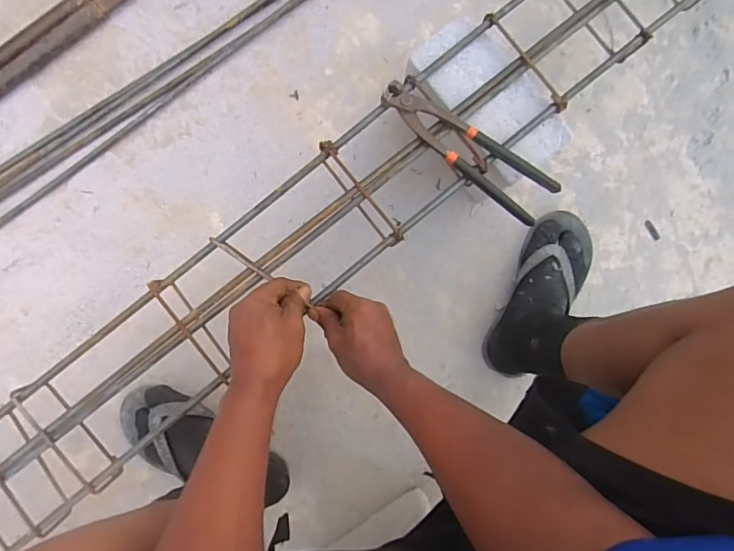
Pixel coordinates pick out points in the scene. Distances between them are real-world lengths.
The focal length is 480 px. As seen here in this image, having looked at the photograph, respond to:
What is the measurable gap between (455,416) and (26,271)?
2.131 ft

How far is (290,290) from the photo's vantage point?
18.29 inches

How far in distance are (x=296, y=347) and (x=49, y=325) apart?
469mm

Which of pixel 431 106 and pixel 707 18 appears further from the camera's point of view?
pixel 707 18

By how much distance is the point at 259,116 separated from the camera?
0.720 m

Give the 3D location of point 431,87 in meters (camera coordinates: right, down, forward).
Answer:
(0.077, -0.226, 0.572)

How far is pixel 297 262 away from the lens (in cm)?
70.7

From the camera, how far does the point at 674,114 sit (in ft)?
2.548

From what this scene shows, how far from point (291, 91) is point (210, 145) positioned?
148 mm

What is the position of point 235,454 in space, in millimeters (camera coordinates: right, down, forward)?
(-99, 133, 365)

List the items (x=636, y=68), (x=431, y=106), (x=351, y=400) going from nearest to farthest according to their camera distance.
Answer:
(x=431, y=106), (x=351, y=400), (x=636, y=68)

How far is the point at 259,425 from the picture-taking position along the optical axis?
38.7 cm

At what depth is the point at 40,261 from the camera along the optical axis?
696 millimetres

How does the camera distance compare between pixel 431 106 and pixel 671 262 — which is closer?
pixel 431 106

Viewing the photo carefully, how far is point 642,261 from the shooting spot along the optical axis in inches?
30.18

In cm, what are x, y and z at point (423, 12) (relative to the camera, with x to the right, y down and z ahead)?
(8.9, -41.4, 74.7)

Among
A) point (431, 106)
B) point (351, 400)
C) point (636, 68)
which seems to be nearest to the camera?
point (431, 106)

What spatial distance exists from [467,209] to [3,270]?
0.686 meters

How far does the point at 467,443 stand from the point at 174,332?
337 mm

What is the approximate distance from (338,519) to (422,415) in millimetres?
396

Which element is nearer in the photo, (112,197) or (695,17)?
(112,197)

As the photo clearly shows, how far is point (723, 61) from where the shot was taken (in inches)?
31.39

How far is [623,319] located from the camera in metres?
0.452
